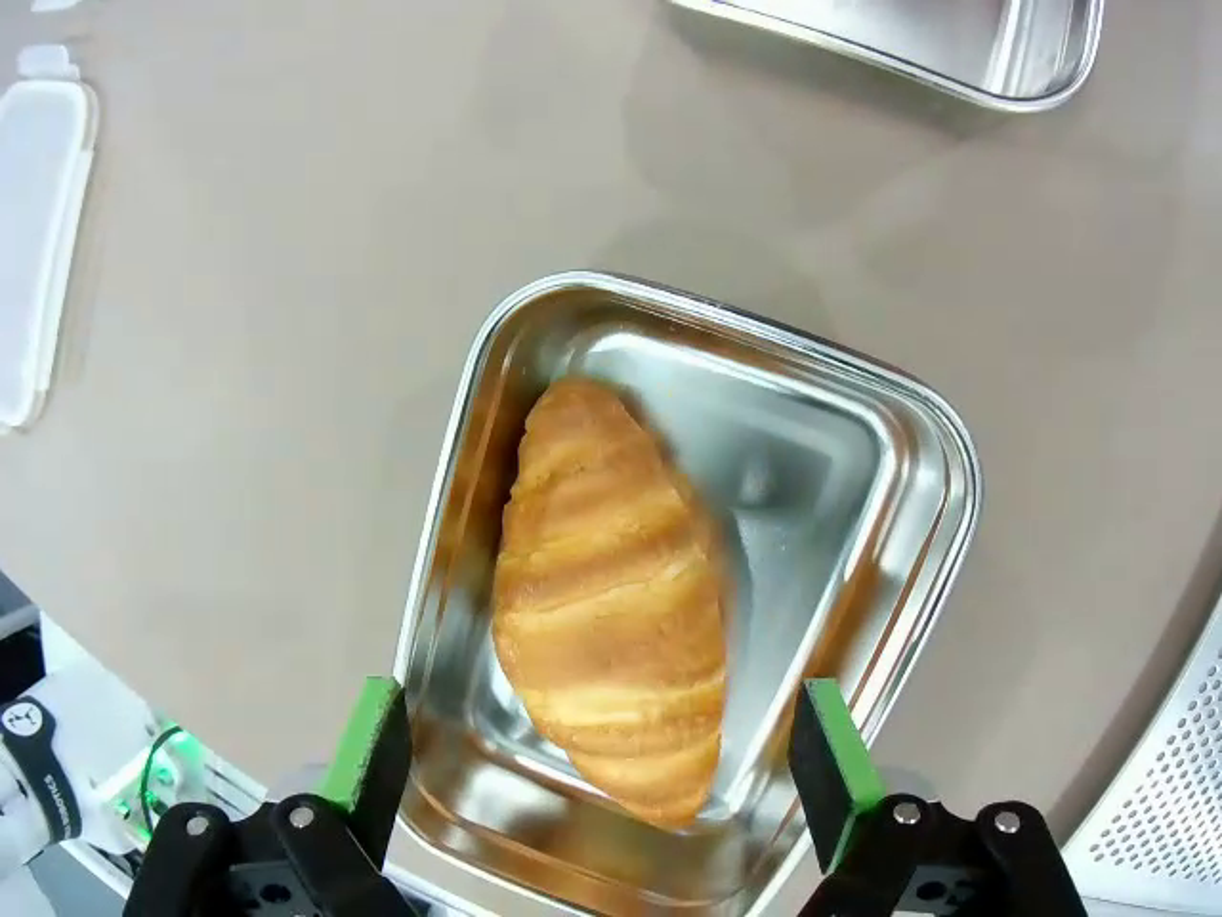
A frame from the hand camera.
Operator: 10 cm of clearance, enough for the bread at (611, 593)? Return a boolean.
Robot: True
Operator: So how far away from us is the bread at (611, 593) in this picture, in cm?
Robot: About 18 cm
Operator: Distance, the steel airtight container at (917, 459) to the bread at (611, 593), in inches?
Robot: About 4 in
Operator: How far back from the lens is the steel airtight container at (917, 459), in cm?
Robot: About 19 cm
